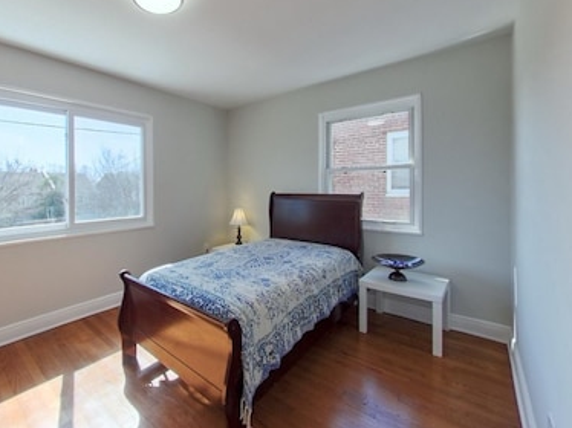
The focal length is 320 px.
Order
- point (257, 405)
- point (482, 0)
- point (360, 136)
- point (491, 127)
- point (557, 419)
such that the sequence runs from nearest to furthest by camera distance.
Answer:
1. point (557, 419)
2. point (257, 405)
3. point (482, 0)
4. point (491, 127)
5. point (360, 136)

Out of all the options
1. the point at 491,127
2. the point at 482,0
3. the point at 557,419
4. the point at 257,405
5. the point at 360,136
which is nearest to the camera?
the point at 557,419

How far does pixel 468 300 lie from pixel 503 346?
37cm

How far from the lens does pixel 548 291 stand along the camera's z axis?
5.04ft

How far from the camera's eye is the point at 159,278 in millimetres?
2040

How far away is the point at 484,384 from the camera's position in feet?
7.78

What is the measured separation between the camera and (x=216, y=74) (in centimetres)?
307

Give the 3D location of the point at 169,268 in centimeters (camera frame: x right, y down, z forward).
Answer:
(-94, 41, 227)

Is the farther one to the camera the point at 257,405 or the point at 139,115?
the point at 139,115

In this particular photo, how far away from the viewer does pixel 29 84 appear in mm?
2209

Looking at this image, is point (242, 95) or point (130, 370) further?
point (242, 95)

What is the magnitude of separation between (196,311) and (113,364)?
1.03m

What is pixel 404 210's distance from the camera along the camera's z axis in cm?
337

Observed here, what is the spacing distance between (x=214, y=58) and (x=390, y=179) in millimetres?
2029

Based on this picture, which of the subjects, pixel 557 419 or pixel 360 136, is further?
pixel 360 136

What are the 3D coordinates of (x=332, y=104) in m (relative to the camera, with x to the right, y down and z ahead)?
(0.39, -1.17, 3.56)

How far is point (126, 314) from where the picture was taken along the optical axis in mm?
2055

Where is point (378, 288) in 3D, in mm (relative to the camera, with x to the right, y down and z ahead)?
(666, 606, 2874)

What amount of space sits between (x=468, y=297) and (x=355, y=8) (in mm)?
2443

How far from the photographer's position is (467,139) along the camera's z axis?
9.95 ft

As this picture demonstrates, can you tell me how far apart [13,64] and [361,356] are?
3.60m

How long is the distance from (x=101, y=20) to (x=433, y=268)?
3.34 meters

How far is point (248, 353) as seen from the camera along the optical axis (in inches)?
64.2
